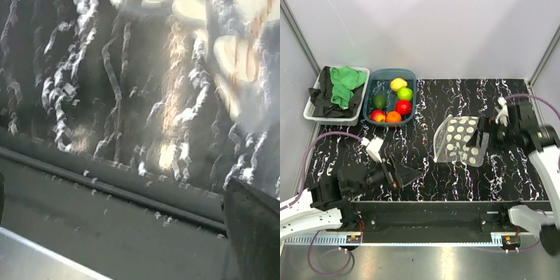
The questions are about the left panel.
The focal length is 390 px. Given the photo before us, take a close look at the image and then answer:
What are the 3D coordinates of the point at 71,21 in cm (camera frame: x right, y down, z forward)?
(-7.5, -12.9, 41.3)

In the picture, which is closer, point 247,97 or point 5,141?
point 247,97

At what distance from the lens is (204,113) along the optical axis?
1.238ft

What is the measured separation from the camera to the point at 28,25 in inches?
17.34

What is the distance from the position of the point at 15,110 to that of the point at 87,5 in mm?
178

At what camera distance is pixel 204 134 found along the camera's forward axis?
0.384m

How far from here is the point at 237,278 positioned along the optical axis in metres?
0.415

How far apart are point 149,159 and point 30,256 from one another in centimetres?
27.2

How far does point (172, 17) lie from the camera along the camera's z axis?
0.362 m

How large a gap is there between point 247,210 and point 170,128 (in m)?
0.275

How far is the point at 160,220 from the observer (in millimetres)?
439

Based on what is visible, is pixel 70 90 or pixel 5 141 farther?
pixel 5 141

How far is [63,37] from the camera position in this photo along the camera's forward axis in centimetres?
42.4

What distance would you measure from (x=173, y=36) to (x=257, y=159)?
140 millimetres

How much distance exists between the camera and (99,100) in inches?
16.86

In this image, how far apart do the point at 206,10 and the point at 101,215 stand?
269mm

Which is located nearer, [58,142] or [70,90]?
[70,90]

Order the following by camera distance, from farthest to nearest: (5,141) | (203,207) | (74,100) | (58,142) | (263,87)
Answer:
(5,141) > (58,142) > (74,100) > (203,207) > (263,87)

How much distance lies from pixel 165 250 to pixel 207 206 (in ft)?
0.262

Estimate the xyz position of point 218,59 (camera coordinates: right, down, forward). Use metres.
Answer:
(0.071, -0.073, 0.354)

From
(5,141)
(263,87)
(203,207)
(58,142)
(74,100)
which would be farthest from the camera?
(5,141)

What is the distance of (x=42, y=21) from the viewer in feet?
1.410

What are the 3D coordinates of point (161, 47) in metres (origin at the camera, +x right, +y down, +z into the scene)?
(0.021, -0.090, 0.375)
